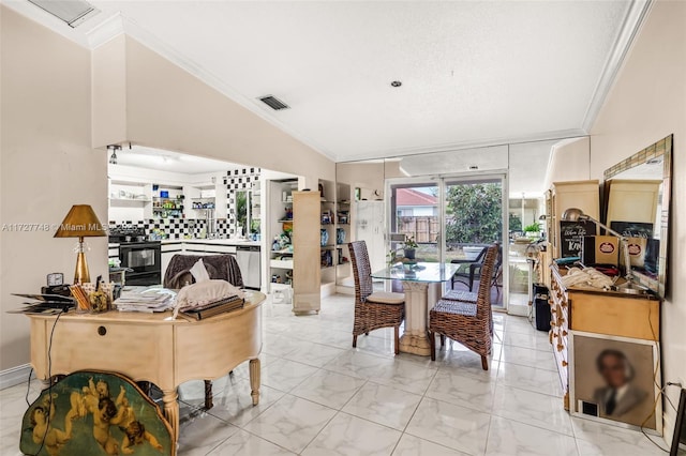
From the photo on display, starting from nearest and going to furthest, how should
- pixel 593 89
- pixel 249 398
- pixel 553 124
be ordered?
pixel 249 398 → pixel 593 89 → pixel 553 124

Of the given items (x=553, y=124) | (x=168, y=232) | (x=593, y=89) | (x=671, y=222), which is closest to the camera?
(x=671, y=222)

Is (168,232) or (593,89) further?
(168,232)

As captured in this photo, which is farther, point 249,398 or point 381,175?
point 381,175

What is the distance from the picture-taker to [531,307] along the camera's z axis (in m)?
4.17

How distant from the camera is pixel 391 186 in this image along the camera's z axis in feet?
17.1

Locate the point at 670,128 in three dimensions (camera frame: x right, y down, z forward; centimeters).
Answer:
(176, -53, 169)

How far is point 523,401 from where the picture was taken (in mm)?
2260

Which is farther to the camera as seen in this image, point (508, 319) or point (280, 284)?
point (280, 284)

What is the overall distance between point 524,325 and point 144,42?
16.3ft

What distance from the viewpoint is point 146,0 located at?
2137mm

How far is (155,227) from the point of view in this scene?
6.63m

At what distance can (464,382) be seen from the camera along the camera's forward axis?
254 cm

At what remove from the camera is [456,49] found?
8.00ft

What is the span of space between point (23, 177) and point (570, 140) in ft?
18.7

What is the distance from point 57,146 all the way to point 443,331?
3.77m

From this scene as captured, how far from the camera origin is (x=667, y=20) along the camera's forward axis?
1.69 m

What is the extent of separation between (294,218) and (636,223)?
3684 mm

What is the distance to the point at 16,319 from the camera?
2549 mm

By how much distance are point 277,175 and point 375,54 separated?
314cm

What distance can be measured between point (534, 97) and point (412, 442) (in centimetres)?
329

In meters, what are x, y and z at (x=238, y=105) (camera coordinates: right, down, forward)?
(-1.18, -1.39, 3.54)

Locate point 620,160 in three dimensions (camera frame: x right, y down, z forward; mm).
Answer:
(2223, -546, 2510)
